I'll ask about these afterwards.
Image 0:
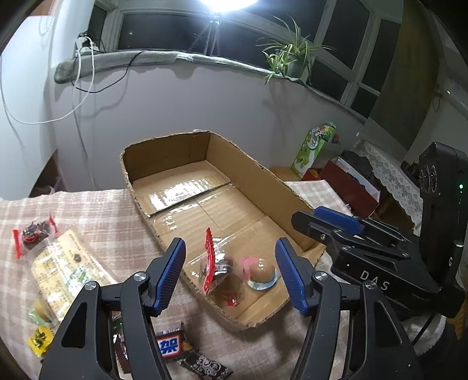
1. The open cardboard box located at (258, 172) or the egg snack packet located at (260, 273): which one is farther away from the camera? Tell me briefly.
It would be the open cardboard box.
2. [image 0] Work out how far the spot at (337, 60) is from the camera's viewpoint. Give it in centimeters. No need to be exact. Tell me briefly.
I'd say 115 cm.
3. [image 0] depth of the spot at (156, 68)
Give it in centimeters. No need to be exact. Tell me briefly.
Estimated at 41 cm.
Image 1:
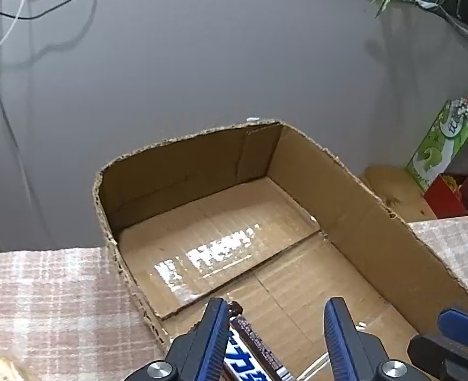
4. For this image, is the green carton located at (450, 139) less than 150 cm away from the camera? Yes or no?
yes
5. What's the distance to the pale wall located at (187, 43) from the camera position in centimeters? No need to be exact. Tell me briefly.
Close to 50 cm.
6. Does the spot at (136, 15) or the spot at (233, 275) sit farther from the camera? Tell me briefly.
The spot at (136, 15), it's more distant.
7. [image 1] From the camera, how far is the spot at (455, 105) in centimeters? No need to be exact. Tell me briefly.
Approximately 66 cm.
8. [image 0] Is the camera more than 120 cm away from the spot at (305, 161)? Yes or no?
no
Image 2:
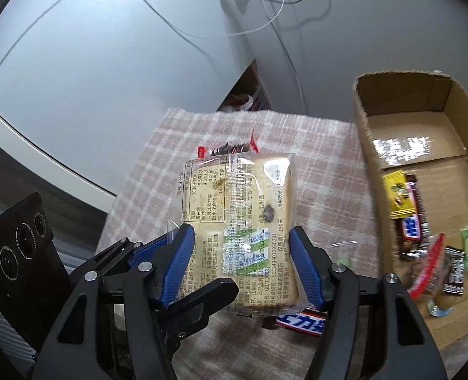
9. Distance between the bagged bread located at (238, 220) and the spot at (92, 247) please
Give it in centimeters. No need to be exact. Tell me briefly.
Somewhere around 54 cm.
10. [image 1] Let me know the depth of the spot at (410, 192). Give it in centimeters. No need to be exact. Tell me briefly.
Roughly 76 cm.
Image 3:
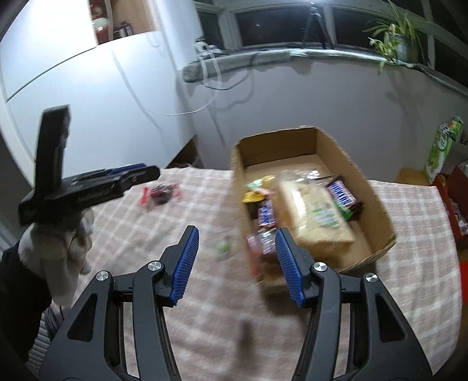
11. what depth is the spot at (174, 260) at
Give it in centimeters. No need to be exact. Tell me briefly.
It's roughly 8 cm from the lens.
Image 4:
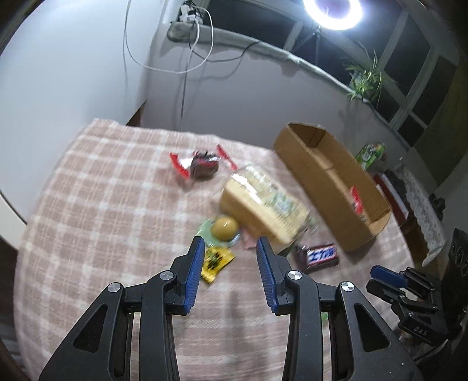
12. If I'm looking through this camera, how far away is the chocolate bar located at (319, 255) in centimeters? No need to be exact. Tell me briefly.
Roughly 20 cm.
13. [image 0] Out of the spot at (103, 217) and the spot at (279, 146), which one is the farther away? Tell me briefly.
the spot at (279, 146)
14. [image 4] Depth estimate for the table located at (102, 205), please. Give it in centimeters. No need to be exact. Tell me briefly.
I'd estimate 17 cm.
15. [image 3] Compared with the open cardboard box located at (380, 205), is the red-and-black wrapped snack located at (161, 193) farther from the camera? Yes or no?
yes
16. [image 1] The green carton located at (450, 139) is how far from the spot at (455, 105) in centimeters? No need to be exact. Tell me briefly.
It comes to 9 cm.
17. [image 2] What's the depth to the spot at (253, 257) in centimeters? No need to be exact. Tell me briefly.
Roughly 12 cm.
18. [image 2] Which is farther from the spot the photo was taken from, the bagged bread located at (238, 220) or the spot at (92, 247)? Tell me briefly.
The spot at (92, 247) sits farther back.
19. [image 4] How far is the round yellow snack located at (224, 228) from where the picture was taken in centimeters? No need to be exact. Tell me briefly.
I'd say 19 cm.
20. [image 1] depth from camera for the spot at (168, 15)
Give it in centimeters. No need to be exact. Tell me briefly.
The depth is 46 cm.
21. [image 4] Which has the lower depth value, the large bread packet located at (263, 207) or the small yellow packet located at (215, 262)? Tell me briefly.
Closer: the small yellow packet
